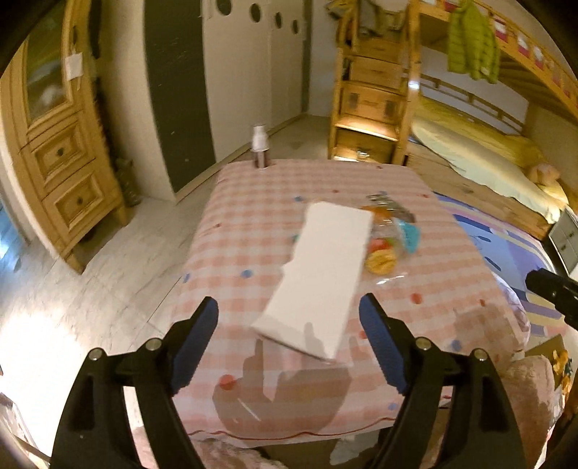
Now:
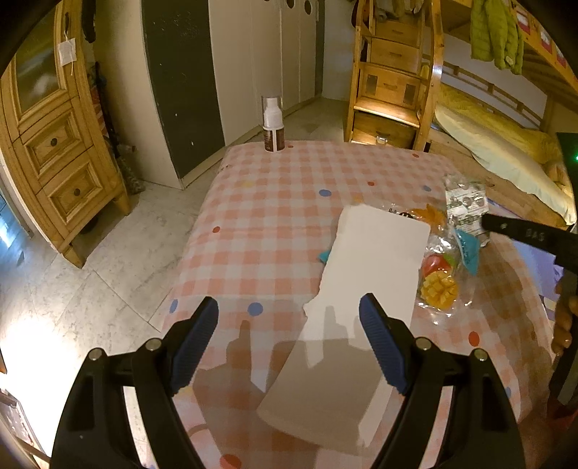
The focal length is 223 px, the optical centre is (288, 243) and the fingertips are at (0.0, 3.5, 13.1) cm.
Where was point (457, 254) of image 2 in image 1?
[399, 238]
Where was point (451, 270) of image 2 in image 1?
[393, 249]
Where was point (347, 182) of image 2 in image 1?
[316, 191]
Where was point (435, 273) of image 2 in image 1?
[379, 251]
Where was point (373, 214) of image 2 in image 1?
[329, 210]
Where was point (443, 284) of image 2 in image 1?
[385, 258]
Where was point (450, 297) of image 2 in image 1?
[390, 267]
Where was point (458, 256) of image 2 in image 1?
[399, 240]
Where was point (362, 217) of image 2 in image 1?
[321, 213]
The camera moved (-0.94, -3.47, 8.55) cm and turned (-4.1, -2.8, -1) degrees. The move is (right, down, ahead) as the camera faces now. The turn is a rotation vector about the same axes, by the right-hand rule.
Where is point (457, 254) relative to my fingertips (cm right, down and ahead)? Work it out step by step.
In image 1: (399, 238)
Lens distortion: too large to triangulate
Estimated depth: about 16.9 cm
Right of the camera: about 16.4 cm
Down from the camera: about 1.1 cm
From the fingertips = (right, down, depth) - fingertips = (16.4, 1.1, 16.9) - (0.0, 3.5, 13.1) = (16.4, -2.4, 3.8) cm
Between the fingers? no
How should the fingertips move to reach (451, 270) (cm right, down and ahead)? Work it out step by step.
In image 1: (393, 249)
Lens distortion: too large to triangulate
Estimated depth: about 16.5 cm
Right of the camera: about 15.2 cm
Down from the camera: about 2.4 cm
From the fingertips = (right, down, depth) - fingertips = (15.2, 2.4, 16.5) - (0.0, 3.5, 13.1) = (15.2, -1.1, 3.4) cm
Between the fingers? no
